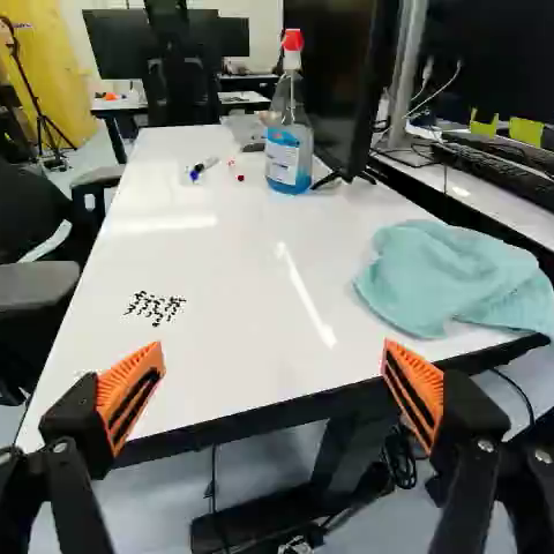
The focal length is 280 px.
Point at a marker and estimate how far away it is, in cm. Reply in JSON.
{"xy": [202, 170], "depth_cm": 69.5}
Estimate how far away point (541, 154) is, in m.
0.787
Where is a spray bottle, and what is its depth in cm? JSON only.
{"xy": [290, 128], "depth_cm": 52.7}
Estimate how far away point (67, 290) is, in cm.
34.7
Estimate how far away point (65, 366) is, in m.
0.263
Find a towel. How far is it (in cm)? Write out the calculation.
Location: (455, 281)
Endpoints: (353, 279), (549, 279)
Apparent span = 549 − 353 = 196 px
Actual span ≈ 22.7 cm
Depth = focal length × actual span ÷ apparent span = 280 × 22.7 ÷ 196 = 32.4 cm
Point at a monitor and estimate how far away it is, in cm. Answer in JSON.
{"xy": [342, 81], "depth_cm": 49.6}
